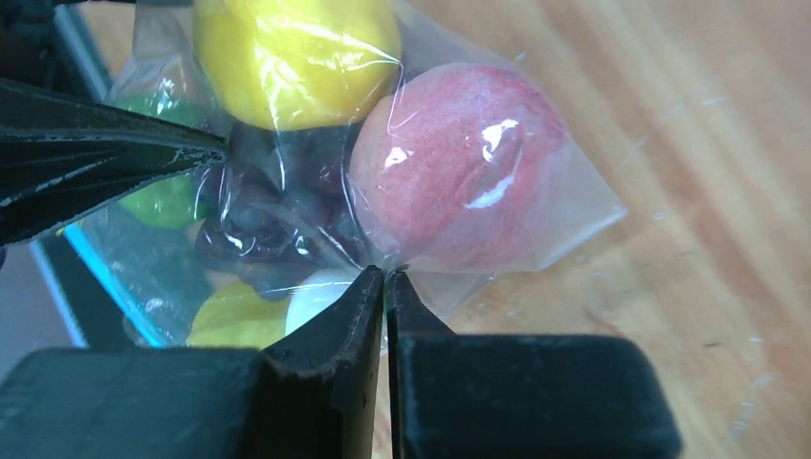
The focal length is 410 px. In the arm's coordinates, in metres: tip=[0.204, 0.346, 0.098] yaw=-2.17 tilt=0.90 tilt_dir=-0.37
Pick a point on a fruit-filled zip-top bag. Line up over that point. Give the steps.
Fruit-filled zip-top bag: pixel (409, 166)
Where the gripper would land: (434, 257)
Offset right in the picture ≈ 0.012 m (as if seen from straight overhead; perspective puts the point's pixel left of the landing spot)
Offset up in the picture ≈ 0.037 m
Picture right, in the arm's axes = (cos(yaw), sin(yaw)) = (cos(-2.17), sin(-2.17)) = (-0.564, -0.826)
Picture up, in the arm's axes = (-sin(yaw), cos(yaw)) = (0.826, -0.564)
Move = offset right × picture right + offset up × picture up = 0.012 × (-0.564, -0.826) + 0.037 × (0.826, -0.564) = (0.024, -0.031) m
Goal = tip + move = (0.204, 0.346) + (0.024, -0.031) = (0.228, 0.315) m
Length of the move = √(0.024² + (-0.031)²) = 0.039 m
Already lined up (within 0.02 m)? 0.039 ≥ 0.02, so no
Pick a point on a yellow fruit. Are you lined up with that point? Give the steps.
Yellow fruit: pixel (299, 56)
Where the gripper would land: (434, 257)
Offset right in the picture ≈ -0.022 m
Offset up in the picture ≈ 0.075 m
Picture right, in the arm's axes = (cos(yaw), sin(yaw)) = (cos(-2.17), sin(-2.17)) = (-0.564, -0.826)
Picture up, in the arm's axes = (-sin(yaw), cos(yaw)) = (0.826, -0.564)
Move = offset right × picture right + offset up × picture up = -0.022 × (-0.564, -0.826) + 0.075 × (0.826, -0.564) = (0.074, -0.024) m
Goal = tip + move = (0.204, 0.346) + (0.074, -0.024) = (0.278, 0.322) m
Length of the move = √(0.074² + (-0.024)²) = 0.078 m
Lined up (within 0.02 m)? 0.078 ≥ 0.02, so no
